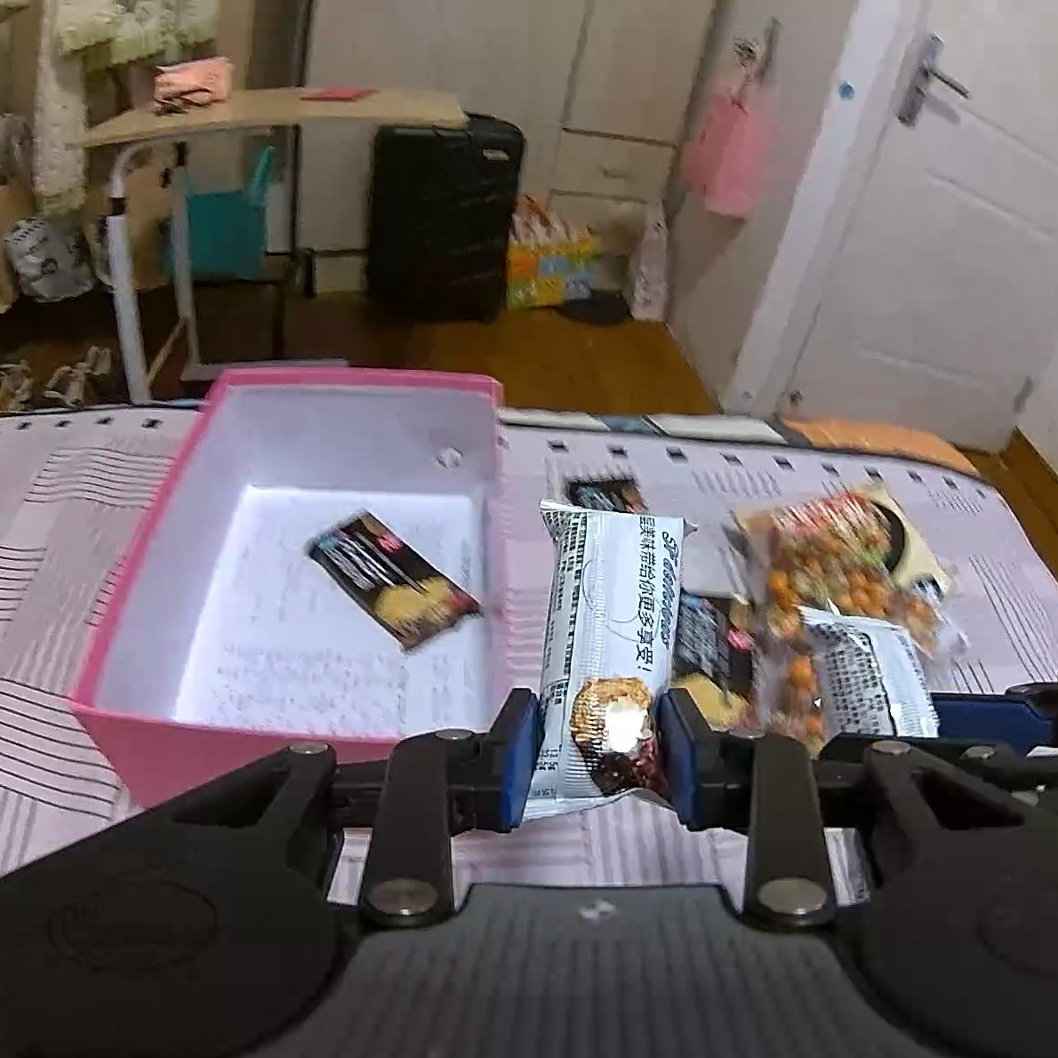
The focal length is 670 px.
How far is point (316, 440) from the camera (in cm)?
45.1
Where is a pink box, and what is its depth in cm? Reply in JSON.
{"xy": [227, 647], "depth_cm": 36.9}
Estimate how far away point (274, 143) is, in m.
1.214
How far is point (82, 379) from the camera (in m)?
1.072
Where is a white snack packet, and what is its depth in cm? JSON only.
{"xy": [612, 612], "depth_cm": 15.3}
